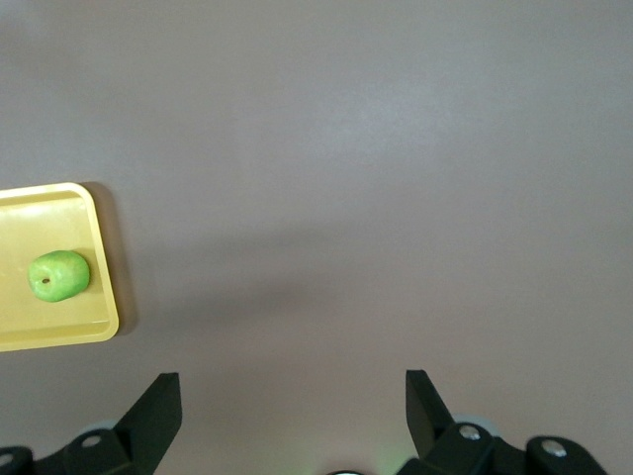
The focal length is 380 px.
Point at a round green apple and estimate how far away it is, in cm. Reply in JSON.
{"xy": [60, 272], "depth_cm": 57.5}
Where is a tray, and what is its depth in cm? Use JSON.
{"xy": [46, 218], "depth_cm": 62.6}
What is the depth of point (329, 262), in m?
0.628
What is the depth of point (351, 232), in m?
0.618
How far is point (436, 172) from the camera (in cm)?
59.7
